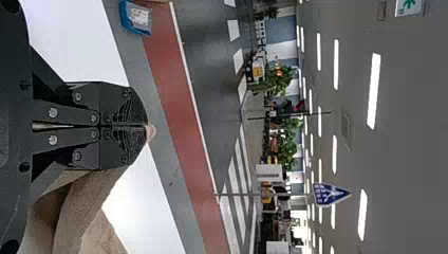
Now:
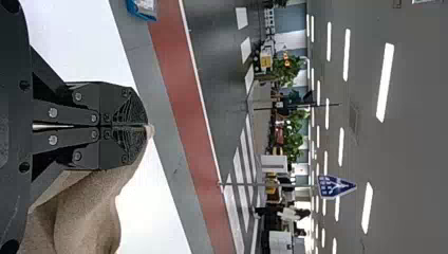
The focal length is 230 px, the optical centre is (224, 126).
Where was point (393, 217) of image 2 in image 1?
[388, 223]
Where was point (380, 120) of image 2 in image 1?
[371, 127]
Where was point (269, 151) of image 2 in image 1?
[264, 161]
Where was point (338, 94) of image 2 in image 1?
[330, 102]
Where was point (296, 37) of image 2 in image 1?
[287, 47]
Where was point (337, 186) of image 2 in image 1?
[332, 194]
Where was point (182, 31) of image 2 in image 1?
[175, 43]
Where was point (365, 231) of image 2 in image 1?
[361, 238]
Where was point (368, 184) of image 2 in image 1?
[362, 191]
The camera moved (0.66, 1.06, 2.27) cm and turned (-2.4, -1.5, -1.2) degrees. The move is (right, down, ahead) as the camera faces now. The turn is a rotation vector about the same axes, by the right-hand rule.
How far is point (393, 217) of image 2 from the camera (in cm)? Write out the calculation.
Same point in image 1: (388, 223)
Lens distortion: small
Corrected for the turn = (388, 223) rotated by (2.4, 1.5, 1.2) degrees = (392, 217)
Shift in x = 392 − 393 = -1 px, too small to triangulate
Depth ≈ 357.7 cm
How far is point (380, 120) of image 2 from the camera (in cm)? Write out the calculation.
Same point in image 1: (371, 127)
Lens distortion: small
Corrected for the turn = (371, 127) rotated by (2.4, 1.5, 1.2) degrees = (380, 120)
Shift in x = 380 − 380 = 0 px, too small to triangulate
Depth ≈ 381.5 cm
